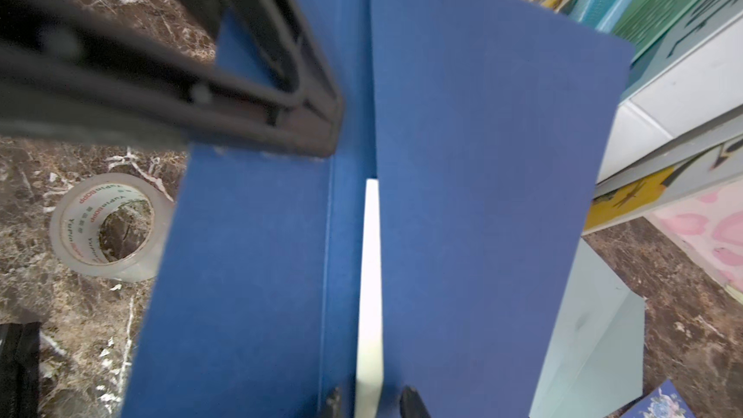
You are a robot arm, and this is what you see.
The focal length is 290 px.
The camera sees the tape roll at pixel (84, 209) at a depth of 12 inches.
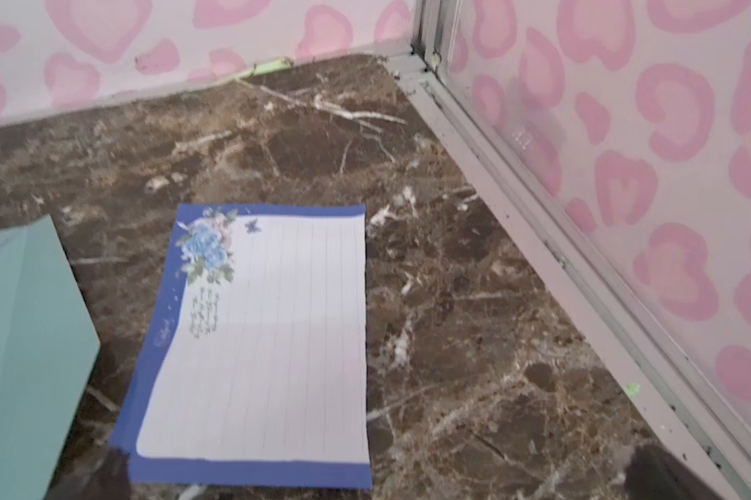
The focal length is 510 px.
The camera sees the paper at pixel (247, 394) at a depth of 10 inches.
